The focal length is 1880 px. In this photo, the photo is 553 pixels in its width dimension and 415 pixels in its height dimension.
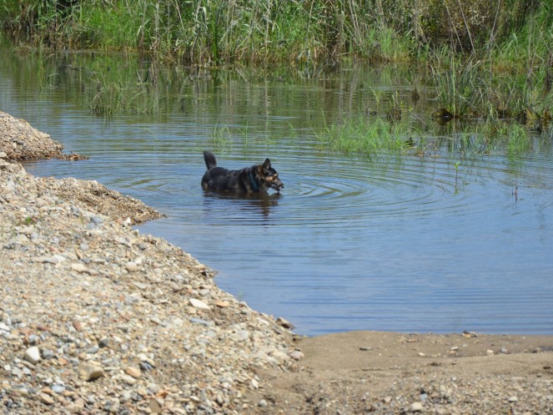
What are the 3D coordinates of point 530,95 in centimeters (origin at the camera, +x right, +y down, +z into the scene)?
(491, -216, 3636)

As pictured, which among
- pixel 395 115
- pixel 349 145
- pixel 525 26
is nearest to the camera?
pixel 349 145

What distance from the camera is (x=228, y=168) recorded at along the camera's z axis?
2690cm

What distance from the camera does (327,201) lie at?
74.0 ft

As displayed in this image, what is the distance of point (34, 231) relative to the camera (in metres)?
15.0

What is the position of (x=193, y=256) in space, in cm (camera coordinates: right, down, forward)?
(-78, 46, 1773)

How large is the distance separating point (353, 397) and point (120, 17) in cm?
4789

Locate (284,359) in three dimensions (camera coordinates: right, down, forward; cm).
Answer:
(5, 99, 1230)

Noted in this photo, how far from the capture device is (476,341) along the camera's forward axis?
1345cm

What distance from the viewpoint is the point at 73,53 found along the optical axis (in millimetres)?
58815

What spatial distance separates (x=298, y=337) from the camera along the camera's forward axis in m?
13.4

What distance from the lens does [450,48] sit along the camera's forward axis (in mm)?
47550

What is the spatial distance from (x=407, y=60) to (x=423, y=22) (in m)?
1.64

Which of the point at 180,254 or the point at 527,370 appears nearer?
the point at 527,370

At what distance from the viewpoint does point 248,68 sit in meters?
51.6

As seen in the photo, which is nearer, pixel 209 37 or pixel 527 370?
pixel 527 370

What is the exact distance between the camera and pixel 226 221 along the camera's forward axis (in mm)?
20912

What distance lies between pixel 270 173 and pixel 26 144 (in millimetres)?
6587

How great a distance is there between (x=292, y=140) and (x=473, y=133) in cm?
340

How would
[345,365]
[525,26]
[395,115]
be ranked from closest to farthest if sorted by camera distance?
[345,365] < [395,115] < [525,26]

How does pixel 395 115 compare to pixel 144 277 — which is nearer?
pixel 144 277

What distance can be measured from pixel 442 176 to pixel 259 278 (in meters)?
9.51

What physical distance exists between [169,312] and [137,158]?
15292mm
